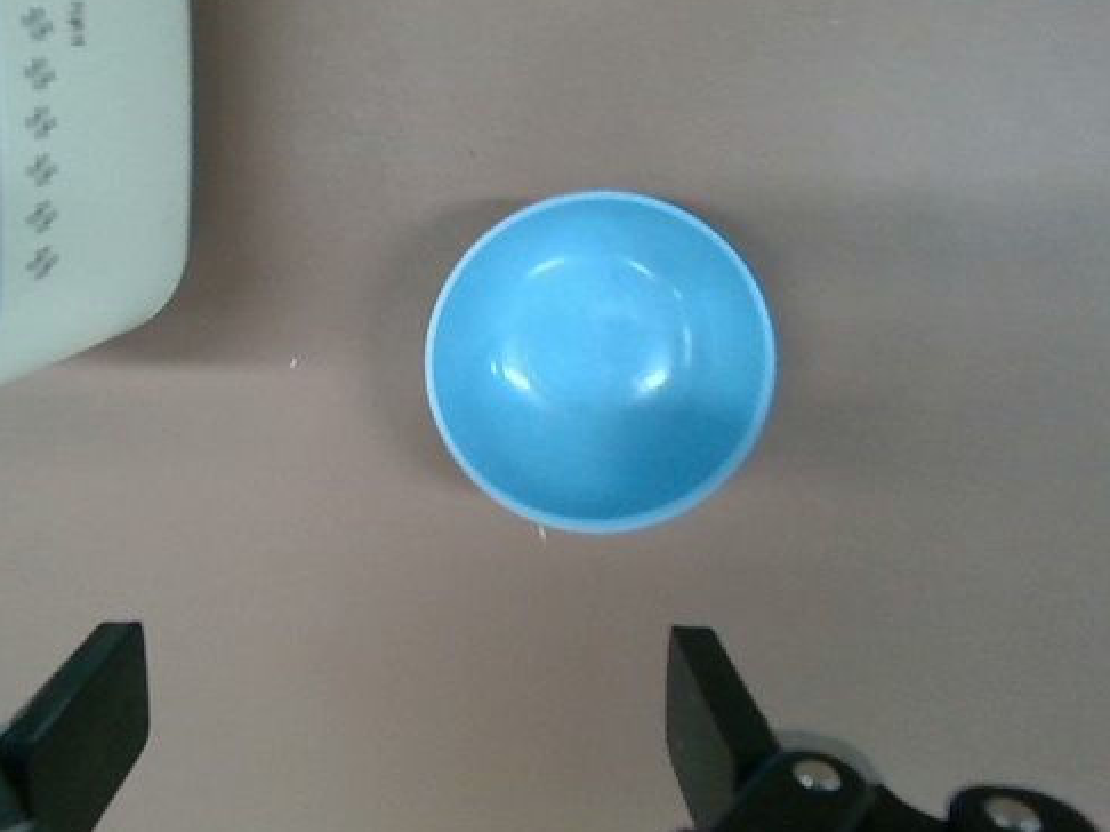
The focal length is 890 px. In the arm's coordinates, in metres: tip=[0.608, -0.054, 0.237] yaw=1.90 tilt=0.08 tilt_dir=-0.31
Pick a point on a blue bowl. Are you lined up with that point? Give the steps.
Blue bowl: at (599, 350)
Spot straight below the gripper: (457, 430)
Error right in the picture: about 0.059 m
Error up in the picture: about 0.025 m
Picture right, in the arm's axes = (cos(yaw), sin(yaw)) = (cos(1.90), sin(1.90)) = (-0.323, 0.946)
Picture up, in the arm's axes = (-sin(yaw), cos(yaw)) = (-0.946, -0.323)
Move = error right * picture right + error up * picture up = 0.059 * (-0.323, 0.946) + 0.025 * (-0.946, -0.323) = (-0.043, 0.048) m
New position = tip + move = (0.608, -0.054) + (-0.043, 0.048) = (0.565, -0.006) m
Length of the move = sqrt((-0.043)^2 + 0.048^2) = 0.064 m
Lined up (within 0.02 m)? 0.064 >= 0.02, so no
